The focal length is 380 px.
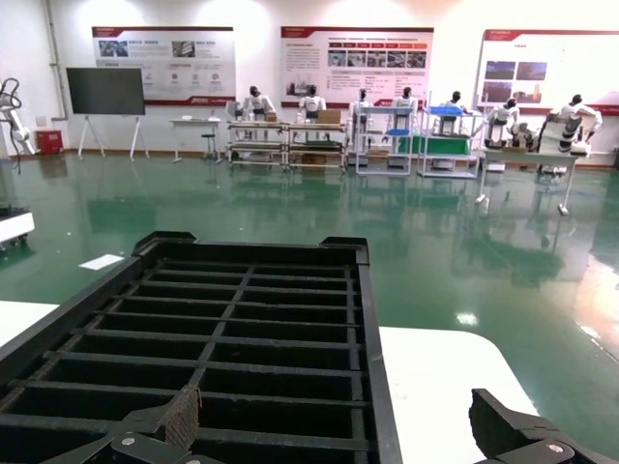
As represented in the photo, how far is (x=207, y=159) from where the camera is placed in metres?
7.24

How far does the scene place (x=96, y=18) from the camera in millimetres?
6765

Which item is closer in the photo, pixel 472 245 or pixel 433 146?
pixel 472 245

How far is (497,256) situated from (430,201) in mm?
1761

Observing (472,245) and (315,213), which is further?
(315,213)

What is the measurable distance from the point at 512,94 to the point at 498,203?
269.7 cm

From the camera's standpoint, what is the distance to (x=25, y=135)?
274.3 centimetres

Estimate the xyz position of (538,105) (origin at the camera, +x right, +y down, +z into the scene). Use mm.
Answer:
(3795, -2159, 6281)

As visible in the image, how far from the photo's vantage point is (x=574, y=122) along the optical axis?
4.44 m

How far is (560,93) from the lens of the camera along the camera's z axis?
6173mm

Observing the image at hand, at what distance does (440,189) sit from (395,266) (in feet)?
9.60

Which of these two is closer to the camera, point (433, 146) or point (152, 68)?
point (433, 146)

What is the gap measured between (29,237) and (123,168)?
11.229 feet

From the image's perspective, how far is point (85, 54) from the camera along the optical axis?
22.820ft

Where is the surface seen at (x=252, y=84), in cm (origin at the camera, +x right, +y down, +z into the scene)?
(-107.7, -275.7, 693.5)

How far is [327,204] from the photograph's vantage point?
14.626ft

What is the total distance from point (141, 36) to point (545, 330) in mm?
7628

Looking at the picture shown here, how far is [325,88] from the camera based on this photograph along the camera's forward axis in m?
6.79

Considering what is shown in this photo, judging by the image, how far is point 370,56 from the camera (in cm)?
654.5

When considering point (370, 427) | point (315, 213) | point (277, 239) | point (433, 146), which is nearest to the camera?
point (370, 427)

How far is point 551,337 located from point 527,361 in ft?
1.05

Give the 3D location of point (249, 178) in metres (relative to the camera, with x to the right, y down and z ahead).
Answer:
(-0.959, -0.864, 5.823)

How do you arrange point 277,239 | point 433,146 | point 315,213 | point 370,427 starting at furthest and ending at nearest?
point 433,146, point 315,213, point 277,239, point 370,427
